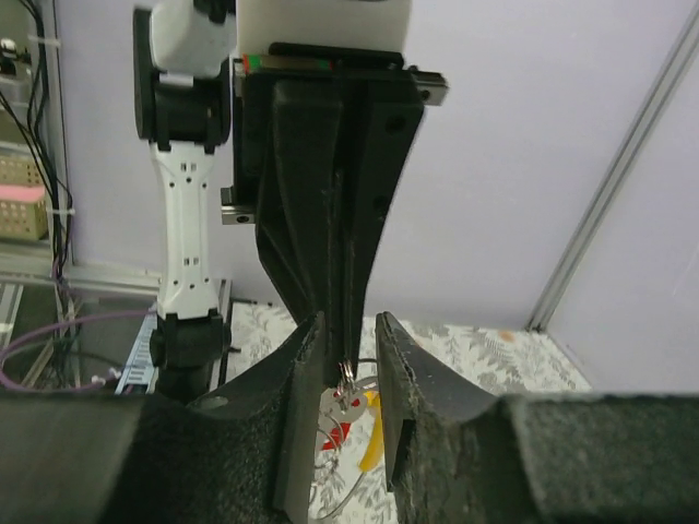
Say the depth of the spot at pixel (269,144). (in m) No need to be exact.
Answer: 0.16 m.
Is the spot at pixel (381,156) or is the spot at pixel (147,21) the farther one from the camera?
Answer: The spot at pixel (147,21).
Tell me how far into the scene the spot at pixel (580,152) sits, measured from the camera. (in m) No need to be exact.
Answer: 0.84 m.
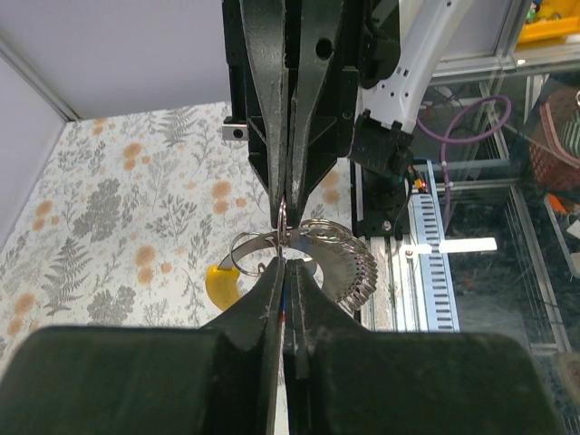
Say the depth of the spot at pixel (20,130). (in m) No need to be exact.
Answer: 0.79 m.
Is the spot at pixel (276,133) or is the spot at pixel (172,205) the farther one from the camera?
Answer: The spot at pixel (172,205).
Tell me how far into the scene the spot at pixel (27,274) sits, measured from the camera. (in m) No need to be exact.
Answer: 0.66 m.
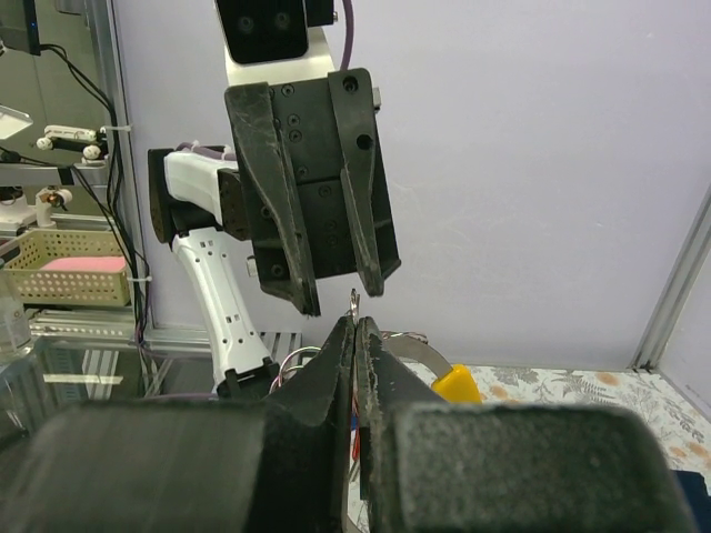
Say the depth of the spot at pixel (388,141). (in m) No need to be exact.
Answer: 0.72 m.
Is the spot at pixel (563,221) or is the spot at pixel (146,90) the farther one from the camera?
Answer: The spot at pixel (563,221).
Tell me how far into the scene the spot at pixel (36,44) sits, measured from the camera. (in m) No need to be exact.
Answer: 0.49 m.
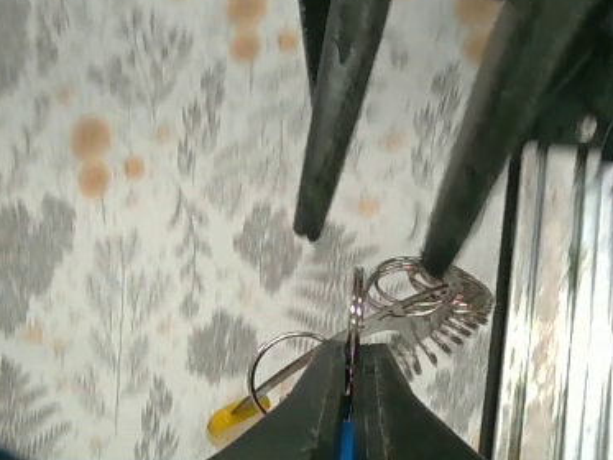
Say the depth of the yellow plastic key tag at (230,418). (in m) No need to be exact.
Answer: 0.49 m.
Is the spot at pixel (13,227) or is the spot at pixel (579,390) the farther one from the camera?
Answer: The spot at pixel (13,227).
Tell me how far into the scene the spot at pixel (539,186) sits, measured from the camera. (in m) No need to be exact.
Answer: 0.49 m.
